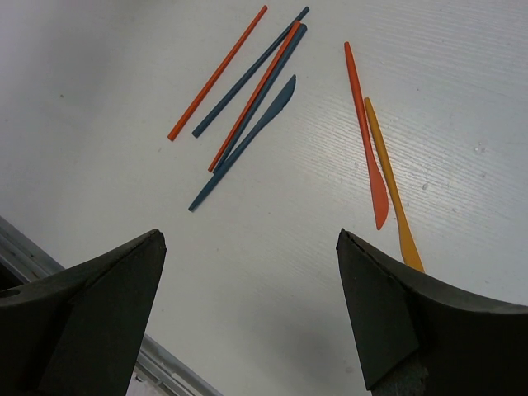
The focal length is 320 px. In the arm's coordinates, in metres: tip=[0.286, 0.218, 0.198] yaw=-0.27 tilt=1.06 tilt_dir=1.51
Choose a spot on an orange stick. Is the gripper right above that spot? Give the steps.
Orange stick: pixel (235, 49)
Going straight down, the gripper lands at: (322, 243)
Offset right in the picture: about -0.093 m
Offset up in the picture: about 0.220 m
Picture right, in the arm's axes = (cos(yaw), sin(yaw)) = (cos(-0.27), sin(-0.27)) = (0.964, -0.267)
Picture up, in the arm's axes = (-sin(yaw), cos(yaw)) = (0.267, 0.964)
Move = offset right * picture right + offset up * picture up = -0.093 * (0.964, -0.267) + 0.220 * (0.267, 0.964) = (-0.031, 0.237) m
New position = tip + move = (0.286, 0.218) + (-0.031, 0.237) = (0.255, 0.455) m
Distance to move = sqrt((-0.031)^2 + 0.237^2) = 0.239 m
Lined up (within 0.02 m)? 0.239 >= 0.02, so no
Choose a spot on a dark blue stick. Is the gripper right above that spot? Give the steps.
Dark blue stick: pixel (283, 98)
Going straight down, the gripper lands at: (322, 243)
Offset right in the picture: about -0.037 m
Offset up in the picture: about 0.154 m
Picture right, in the arm's axes = (cos(yaw), sin(yaw)) = (cos(-0.27), sin(-0.27)) = (0.964, -0.267)
Picture up, in the arm's axes = (-sin(yaw), cos(yaw)) = (0.267, 0.964)
Move = offset right * picture right + offset up * picture up = -0.037 * (0.964, -0.267) + 0.154 * (0.267, 0.964) = (0.005, 0.158) m
New position = tip + move = (0.286, 0.218) + (0.005, 0.158) = (0.291, 0.376) m
Distance to move = sqrt(0.005^2 + 0.158^2) = 0.158 m
Lined up (within 0.02 m)? 0.158 >= 0.02, so no
